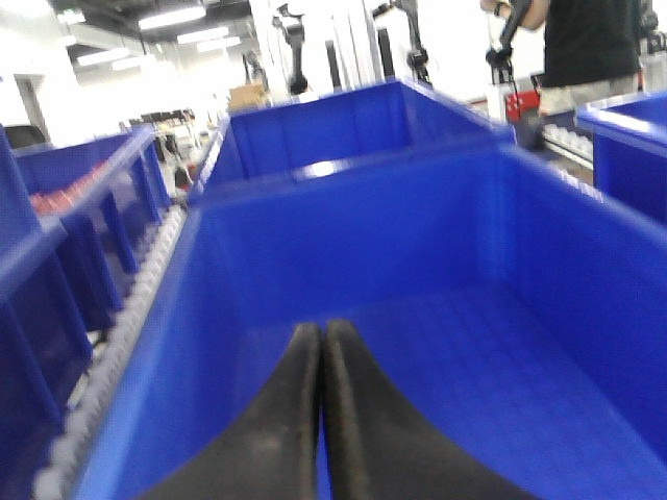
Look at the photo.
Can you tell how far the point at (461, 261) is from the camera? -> Looks like 569 millimetres.
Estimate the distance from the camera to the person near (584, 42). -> Around 1642 millimetres.
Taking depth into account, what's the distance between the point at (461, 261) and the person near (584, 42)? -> About 1406 millimetres.
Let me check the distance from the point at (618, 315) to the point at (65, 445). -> Estimated: 476 millimetres.
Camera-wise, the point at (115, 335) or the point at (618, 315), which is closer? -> The point at (618, 315) is the nearer one.
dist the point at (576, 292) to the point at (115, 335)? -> Just about 515 millimetres.
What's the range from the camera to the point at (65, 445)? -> The camera is 474 millimetres from the point at (65, 445).
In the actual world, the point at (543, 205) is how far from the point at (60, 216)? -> roughly 488 millimetres
